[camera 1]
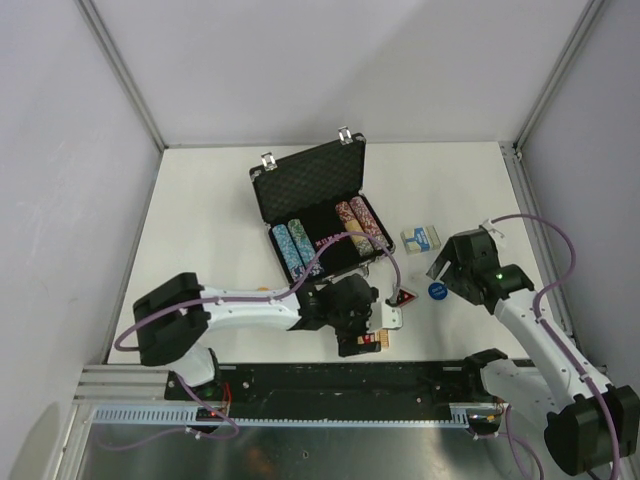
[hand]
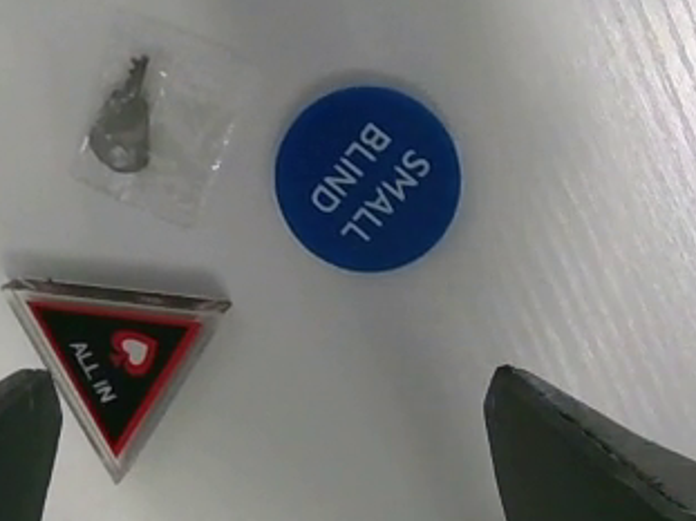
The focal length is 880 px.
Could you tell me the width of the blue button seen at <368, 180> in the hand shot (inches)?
1.9in
